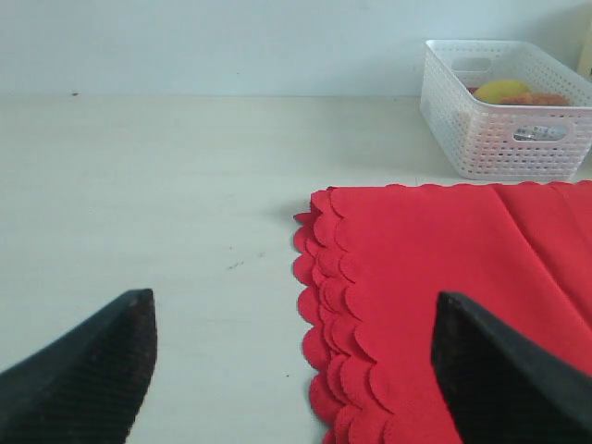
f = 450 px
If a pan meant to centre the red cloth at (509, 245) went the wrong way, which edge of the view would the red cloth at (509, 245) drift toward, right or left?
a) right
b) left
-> a) right
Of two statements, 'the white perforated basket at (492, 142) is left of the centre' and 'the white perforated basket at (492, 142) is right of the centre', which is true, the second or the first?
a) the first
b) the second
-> b) the second
